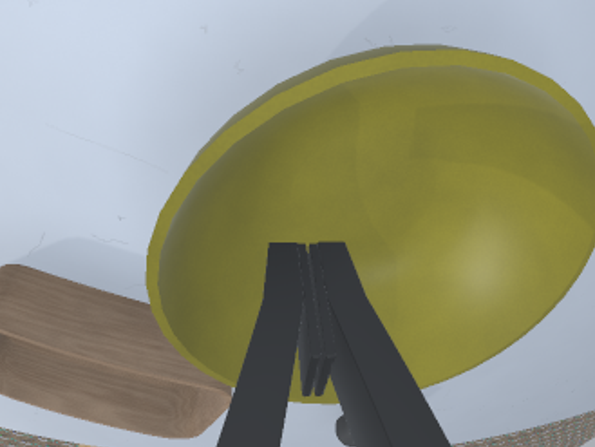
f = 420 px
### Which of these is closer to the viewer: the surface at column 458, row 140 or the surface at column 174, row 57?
the surface at column 174, row 57

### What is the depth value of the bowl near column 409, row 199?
14.6 cm

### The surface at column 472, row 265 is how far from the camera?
15.2 cm

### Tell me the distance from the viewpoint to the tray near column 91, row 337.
14.9 cm

